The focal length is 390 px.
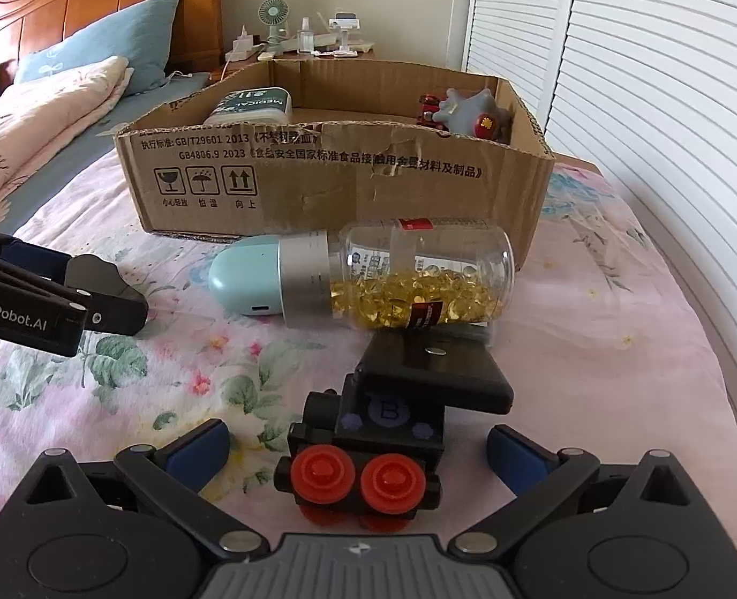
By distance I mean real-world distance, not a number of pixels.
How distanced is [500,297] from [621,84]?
50.3 cm

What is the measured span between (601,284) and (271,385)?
0.203 metres

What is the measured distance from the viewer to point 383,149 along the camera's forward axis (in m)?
0.183

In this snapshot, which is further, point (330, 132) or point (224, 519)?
point (330, 132)

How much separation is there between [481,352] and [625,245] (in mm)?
200

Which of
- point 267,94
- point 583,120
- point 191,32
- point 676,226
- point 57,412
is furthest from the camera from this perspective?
point 191,32

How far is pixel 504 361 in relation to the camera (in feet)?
0.578

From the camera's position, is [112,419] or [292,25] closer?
[112,419]

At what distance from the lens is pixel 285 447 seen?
0.143 metres

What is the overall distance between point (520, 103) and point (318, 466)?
0.279 metres

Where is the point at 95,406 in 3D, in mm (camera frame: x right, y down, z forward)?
(-126, 47, 148)

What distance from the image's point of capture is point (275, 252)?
0.625ft

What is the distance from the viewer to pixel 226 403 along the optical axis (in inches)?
6.12

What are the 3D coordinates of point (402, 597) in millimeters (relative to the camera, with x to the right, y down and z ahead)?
(5, 39, 42)

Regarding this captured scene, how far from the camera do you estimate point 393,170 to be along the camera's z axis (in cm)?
19.0

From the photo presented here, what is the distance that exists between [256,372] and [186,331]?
0.047 metres

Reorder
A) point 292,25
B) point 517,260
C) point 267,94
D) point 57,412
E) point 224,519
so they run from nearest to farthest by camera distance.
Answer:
point 224,519 < point 57,412 < point 517,260 < point 267,94 < point 292,25

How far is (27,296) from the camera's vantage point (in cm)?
9.6

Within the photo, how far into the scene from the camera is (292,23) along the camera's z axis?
1143mm

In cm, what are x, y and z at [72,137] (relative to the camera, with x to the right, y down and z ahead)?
(-67.0, -38.9, 67.2)

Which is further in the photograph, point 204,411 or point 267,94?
point 267,94

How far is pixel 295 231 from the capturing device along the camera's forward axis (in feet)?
0.739

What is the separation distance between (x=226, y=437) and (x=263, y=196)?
134 millimetres
